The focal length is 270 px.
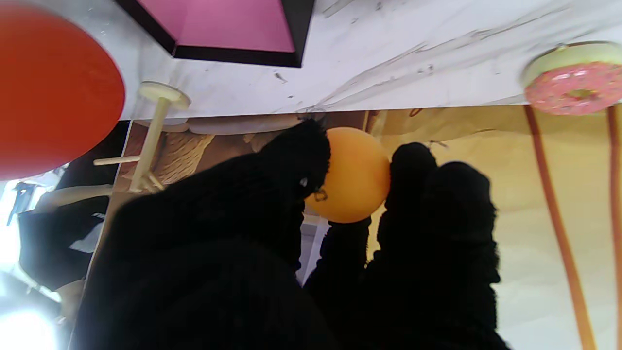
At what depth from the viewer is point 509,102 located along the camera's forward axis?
360mm

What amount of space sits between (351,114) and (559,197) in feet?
1.217

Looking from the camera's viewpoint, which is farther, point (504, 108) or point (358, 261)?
point (504, 108)

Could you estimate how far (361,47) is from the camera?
304mm

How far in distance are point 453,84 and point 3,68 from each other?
0.430 metres

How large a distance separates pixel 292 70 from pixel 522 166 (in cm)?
37.3

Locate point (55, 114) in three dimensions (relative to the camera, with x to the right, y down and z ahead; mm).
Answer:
(-206, -51, 213)

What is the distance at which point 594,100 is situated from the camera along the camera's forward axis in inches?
10.45

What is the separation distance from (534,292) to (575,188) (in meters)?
0.154

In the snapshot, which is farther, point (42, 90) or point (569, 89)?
point (569, 89)

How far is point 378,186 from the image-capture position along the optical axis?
0.352 ft

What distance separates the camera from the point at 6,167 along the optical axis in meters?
0.218

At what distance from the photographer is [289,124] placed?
63.2 centimetres

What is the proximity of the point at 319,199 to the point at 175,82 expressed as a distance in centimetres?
44.3

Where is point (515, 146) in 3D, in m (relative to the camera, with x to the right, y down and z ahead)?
(0.323, -0.050, 0.411)

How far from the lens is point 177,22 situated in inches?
9.28

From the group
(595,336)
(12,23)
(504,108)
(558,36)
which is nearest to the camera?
(12,23)

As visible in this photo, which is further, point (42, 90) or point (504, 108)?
point (504, 108)

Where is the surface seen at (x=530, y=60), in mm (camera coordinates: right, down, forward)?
(235, -124, 278)

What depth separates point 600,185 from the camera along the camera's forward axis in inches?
13.78

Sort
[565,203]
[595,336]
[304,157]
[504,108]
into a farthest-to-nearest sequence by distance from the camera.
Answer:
1. [504,108]
2. [565,203]
3. [595,336]
4. [304,157]

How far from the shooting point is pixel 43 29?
0.174 m

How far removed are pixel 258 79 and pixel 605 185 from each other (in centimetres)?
50.5
